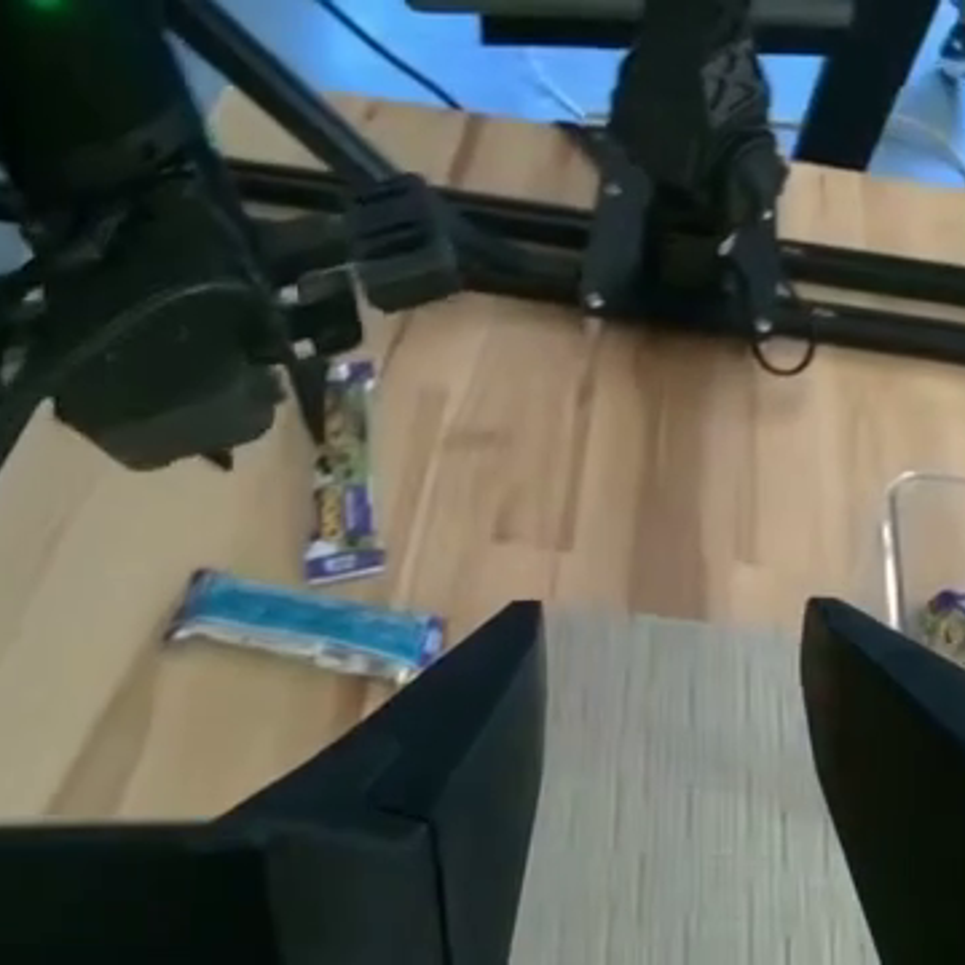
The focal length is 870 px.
(1) Looking at the gripper, is the blue bar near (301, 623) off to its left or its right?
Solution: Left
(2) How far should the hand move laterally to line up with the Chewy bar near (344, 470)?
Solution: Left: 15cm
(3) Tell me the distance from the camera to the blue bar near (301, 623).
Solution: 42cm
